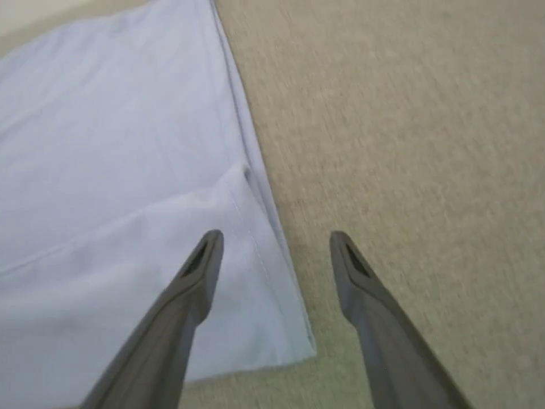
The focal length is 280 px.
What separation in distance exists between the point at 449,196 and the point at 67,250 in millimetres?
210

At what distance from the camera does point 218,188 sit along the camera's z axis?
15.4 centimetres

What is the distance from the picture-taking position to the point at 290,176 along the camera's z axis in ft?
0.514

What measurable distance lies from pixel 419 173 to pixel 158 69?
195 mm

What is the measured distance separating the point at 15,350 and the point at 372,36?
11.49 inches

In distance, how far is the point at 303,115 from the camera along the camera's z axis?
171mm

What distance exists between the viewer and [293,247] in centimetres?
14.4

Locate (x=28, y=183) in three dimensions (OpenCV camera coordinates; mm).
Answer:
(-162, -14, 183)

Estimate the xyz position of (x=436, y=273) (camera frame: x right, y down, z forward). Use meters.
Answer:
(0.078, 0.033, 0.130)

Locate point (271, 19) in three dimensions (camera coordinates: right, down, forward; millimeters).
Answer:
(-1, -145, 217)

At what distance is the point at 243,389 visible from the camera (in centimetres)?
13.1

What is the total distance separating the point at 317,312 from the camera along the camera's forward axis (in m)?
0.134

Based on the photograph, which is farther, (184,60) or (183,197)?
(184,60)

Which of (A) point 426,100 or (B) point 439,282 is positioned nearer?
(B) point 439,282

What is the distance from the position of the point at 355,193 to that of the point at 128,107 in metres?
0.165

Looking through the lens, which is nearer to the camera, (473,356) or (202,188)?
(473,356)

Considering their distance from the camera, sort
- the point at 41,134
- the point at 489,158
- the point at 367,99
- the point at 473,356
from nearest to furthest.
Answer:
1. the point at 473,356
2. the point at 489,158
3. the point at 367,99
4. the point at 41,134

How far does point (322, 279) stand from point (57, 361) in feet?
0.470

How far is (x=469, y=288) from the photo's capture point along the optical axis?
12.6 cm

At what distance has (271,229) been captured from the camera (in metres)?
0.143

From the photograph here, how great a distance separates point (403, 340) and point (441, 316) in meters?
0.078

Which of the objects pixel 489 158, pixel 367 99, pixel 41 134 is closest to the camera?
pixel 489 158

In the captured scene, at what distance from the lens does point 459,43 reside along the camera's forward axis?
18.0 cm
